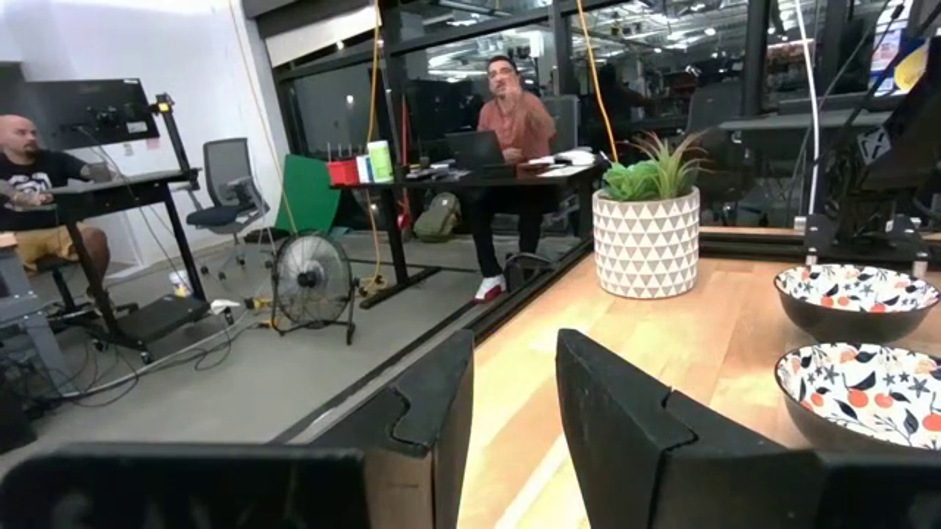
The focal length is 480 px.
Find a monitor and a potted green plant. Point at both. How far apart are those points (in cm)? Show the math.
Monitor: pixel (93, 112), depth ~ 259.7 cm
Potted green plant: pixel (644, 206), depth ~ 56.6 cm
Offset in the image plane ~ 244.0 cm
Depth offset = 259.7 - 56.6 = 203.1 cm
Total distance = sqrt(offset in the image plane**2 + depth offset**2) = sqrt(244.0**2 + 203.1**2) = 317.5 cm
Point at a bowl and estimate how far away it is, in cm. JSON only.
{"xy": [821, 288], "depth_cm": 48.9}
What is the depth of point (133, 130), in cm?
276.5
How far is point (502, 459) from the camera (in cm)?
36.9
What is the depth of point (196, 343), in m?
2.70
